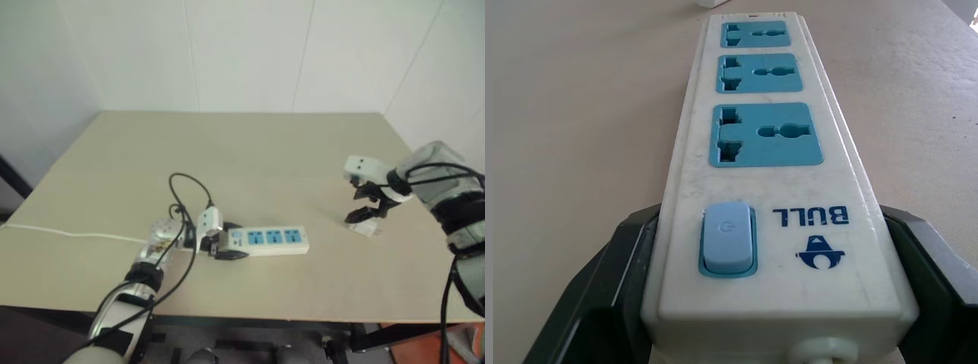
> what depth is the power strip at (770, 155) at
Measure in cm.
The camera is 9.4 cm from the power strip at (770, 155).
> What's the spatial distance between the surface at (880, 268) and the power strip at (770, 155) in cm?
roughly 4.2 cm
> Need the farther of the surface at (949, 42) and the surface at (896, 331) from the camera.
The surface at (949, 42) is more distant.
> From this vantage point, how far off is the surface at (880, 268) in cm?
6.8 cm from the camera.
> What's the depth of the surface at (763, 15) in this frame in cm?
Roughly 17.6 cm.
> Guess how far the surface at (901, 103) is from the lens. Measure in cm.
Roughly 17.9 cm.
